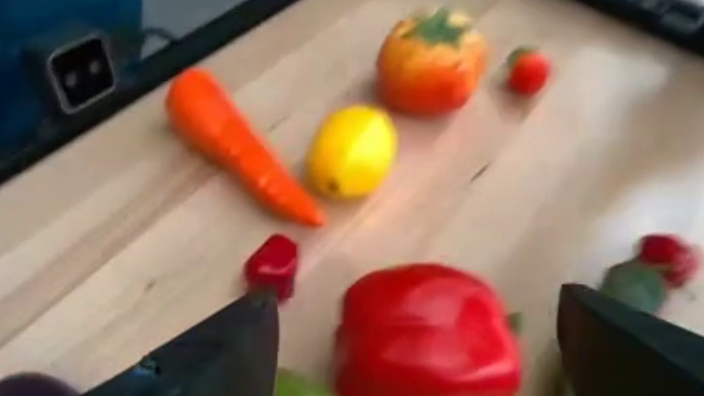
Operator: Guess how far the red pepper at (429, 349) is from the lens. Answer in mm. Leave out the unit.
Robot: 234
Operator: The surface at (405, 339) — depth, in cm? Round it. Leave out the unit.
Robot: 24
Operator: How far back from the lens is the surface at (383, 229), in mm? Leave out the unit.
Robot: 353
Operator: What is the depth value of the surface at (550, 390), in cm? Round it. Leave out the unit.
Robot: 29
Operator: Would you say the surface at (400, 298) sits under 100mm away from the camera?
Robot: no
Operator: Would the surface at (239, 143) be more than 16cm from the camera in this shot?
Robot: yes
